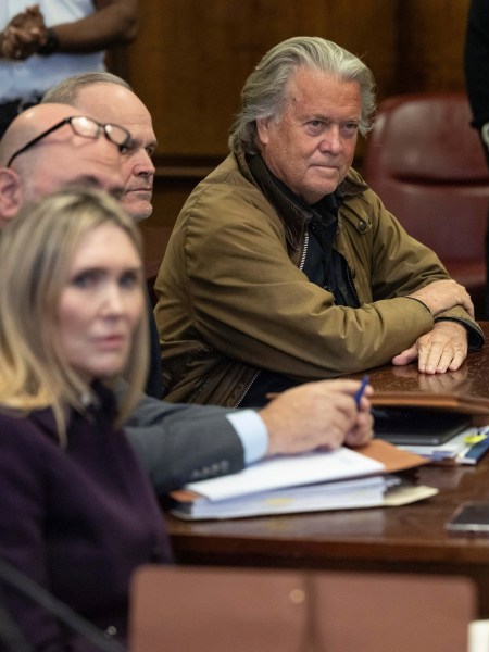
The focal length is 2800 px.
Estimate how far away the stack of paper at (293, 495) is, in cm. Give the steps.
Edges: (171, 513), (438, 490)
Physical size ≈ 36.3 cm
Size in pixels = √((438 - 171)² + (513 - 490)²) = 268 px
Depth = focal length · physical size / size in pixels = 2800 · 36.3 / 268 = 379.3 cm
